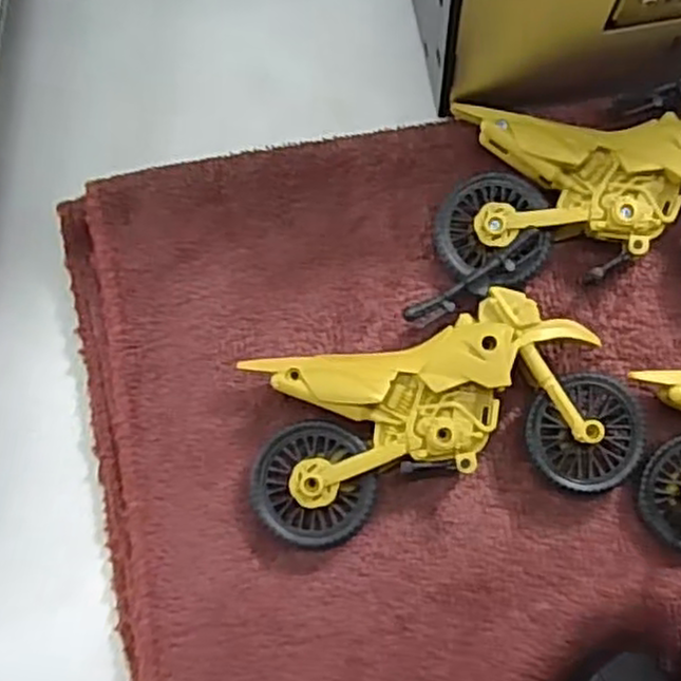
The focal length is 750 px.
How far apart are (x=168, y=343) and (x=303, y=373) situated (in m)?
0.049

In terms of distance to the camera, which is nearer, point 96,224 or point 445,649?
point 445,649

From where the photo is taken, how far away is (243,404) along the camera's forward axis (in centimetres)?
24.5

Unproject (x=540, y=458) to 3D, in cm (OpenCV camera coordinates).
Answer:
(6.1, 3.6, 22.6)

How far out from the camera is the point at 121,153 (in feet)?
0.892

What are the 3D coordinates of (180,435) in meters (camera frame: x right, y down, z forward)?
(-0.050, 0.030, 0.246)

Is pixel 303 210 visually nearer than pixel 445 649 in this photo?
No

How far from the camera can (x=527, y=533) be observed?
234 mm

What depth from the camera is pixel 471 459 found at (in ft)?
0.734

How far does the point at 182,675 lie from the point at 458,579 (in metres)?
0.087

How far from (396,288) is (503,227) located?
1.60 inches

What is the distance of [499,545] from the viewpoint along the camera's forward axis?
0.234m

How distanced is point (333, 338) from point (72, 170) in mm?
105

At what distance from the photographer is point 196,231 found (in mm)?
257

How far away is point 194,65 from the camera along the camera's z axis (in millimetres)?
274

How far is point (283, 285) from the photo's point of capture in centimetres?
25.3

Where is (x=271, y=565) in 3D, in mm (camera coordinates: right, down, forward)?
(-21, 70, 237)

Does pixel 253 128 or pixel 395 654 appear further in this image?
pixel 253 128

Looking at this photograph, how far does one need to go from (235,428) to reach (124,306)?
0.172 feet

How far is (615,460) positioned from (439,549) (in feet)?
0.203

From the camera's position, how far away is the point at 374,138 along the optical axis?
0.831 feet
